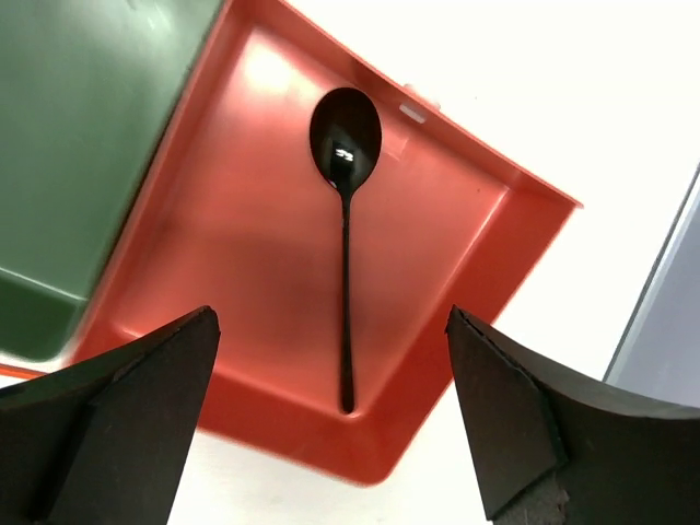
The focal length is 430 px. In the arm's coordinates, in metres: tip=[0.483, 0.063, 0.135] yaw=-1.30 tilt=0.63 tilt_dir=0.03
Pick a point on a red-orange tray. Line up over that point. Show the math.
Red-orange tray: at (232, 230)
Going straight down, the gripper lands at: (307, 244)
Gap right in the picture ≈ -0.044 m
Gap up in the picture ≈ 0.010 m
Picture right, in the arm's axes = (cos(yaw), sin(yaw)) = (cos(-1.30), sin(-1.30)) = (0.267, -0.964)
Picture up, in the arm's axes = (-sin(yaw), cos(yaw)) = (0.964, 0.267)
Move = gap right × picture right + gap up × picture up = -0.044 × (0.267, -0.964) + 0.010 × (0.964, 0.267) = (-0.002, 0.045) m
Goal = tip + move = (0.483, 0.063) + (-0.002, 0.045) = (0.481, 0.108) m
Length of the move = √((-0.002)² + 0.045²) = 0.045 m
Already lined up (within 0.02 m)? 0.045 ≥ 0.02, so no
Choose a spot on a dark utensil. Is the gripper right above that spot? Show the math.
Dark utensil: at (346, 126)
Going straight down, the gripper lands at: (307, 244)
Gap right in the picture ≈ 0.020 m
Gap up in the picture ≈ 0.067 m
Picture right, in the arm's axes = (cos(yaw), sin(yaw)) = (cos(-1.30), sin(-1.30)) = (0.267, -0.964)
Picture up, in the arm's axes = (-sin(yaw), cos(yaw)) = (0.964, 0.267)
Move = gap right × picture right + gap up × picture up = 0.020 × (0.267, -0.964) + 0.067 × (0.964, 0.267) = (0.070, -0.001) m
Goal = tip + move = (0.483, 0.063) + (0.070, -0.001) = (0.553, 0.062) m
Length of the move = √(0.070² + (-0.001)²) = 0.070 m
Lined up (within 0.02 m)? 0.070 ≥ 0.02, so no
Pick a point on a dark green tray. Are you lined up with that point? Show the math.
Dark green tray: at (95, 70)
Going straight down, the gripper lands at: (307, 244)
Gap right in the picture ≈ -0.104 m
Gap up in the picture ≈ 0.092 m
Picture right, in the arm's axes = (cos(yaw), sin(yaw)) = (cos(-1.30), sin(-1.30)) = (0.267, -0.964)
Picture up, in the arm's axes = (-sin(yaw), cos(yaw)) = (0.964, 0.267)
Move = gap right × picture right + gap up × picture up = -0.104 × (0.267, -0.964) + 0.092 × (0.964, 0.267) = (0.061, 0.125) m
Goal = tip + move = (0.483, 0.063) + (0.061, 0.125) = (0.544, 0.188) m
Length of the move = √(0.061² + 0.125²) = 0.139 m
Lined up (within 0.02 m)? 0.139 ≥ 0.02, so no
